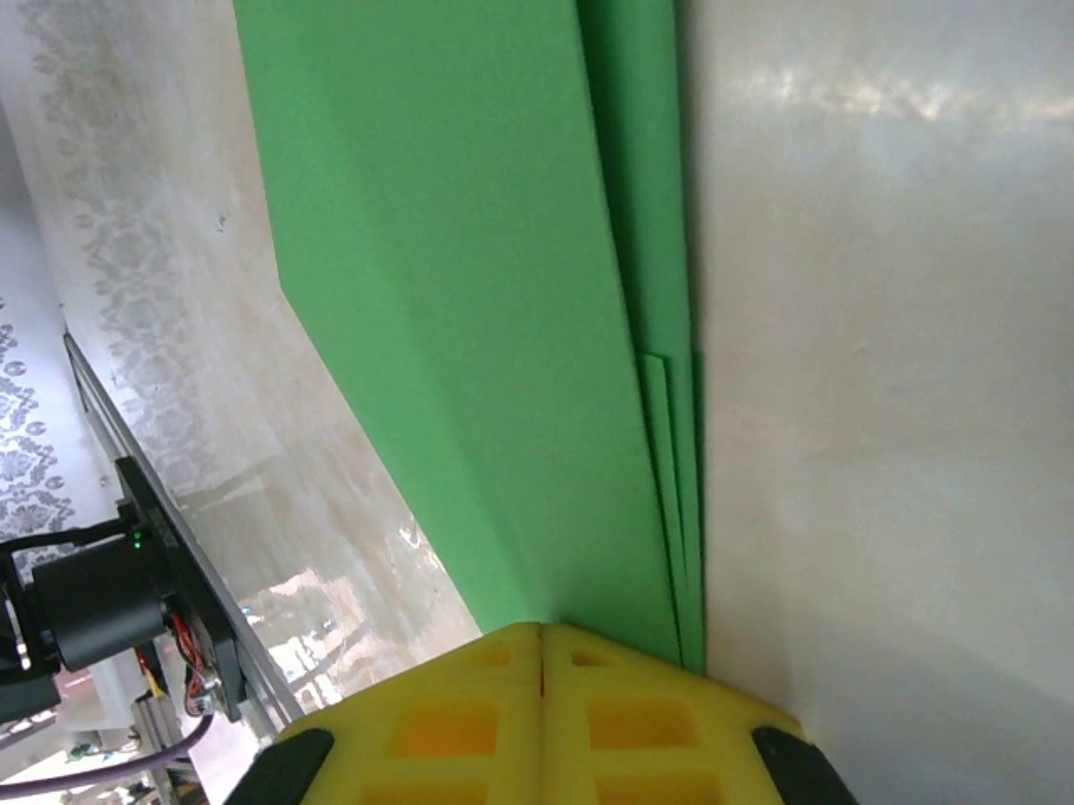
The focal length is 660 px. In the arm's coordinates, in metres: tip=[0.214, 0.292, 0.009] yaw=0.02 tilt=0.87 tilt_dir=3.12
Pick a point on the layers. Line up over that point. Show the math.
Layers: pixel (470, 302)
Spot straight below the gripper: (557, 648)
Gap right in the picture ≈ -0.010 m
Gap up in the picture ≈ 0.050 m
Picture right, in the arm's axes = (cos(yaw), sin(yaw)) = (cos(0.02), sin(0.02)) = (1.000, 0.020)
Picture up, in the arm's axes = (-sin(yaw), cos(yaw)) = (-0.020, 1.000)
Move = gap right · picture right + gap up · picture up = -0.010 · (1.000, 0.020) + 0.050 · (-0.020, 1.000) = (-0.011, 0.050) m
Target = tip + move = (0.214, 0.292) + (-0.011, 0.050) = (0.203, 0.342) m
Distance to move = √((-0.011)² + 0.050²) = 0.051 m
Lined up before moving (within 0.02 m)? 0.051 ≥ 0.02, so no
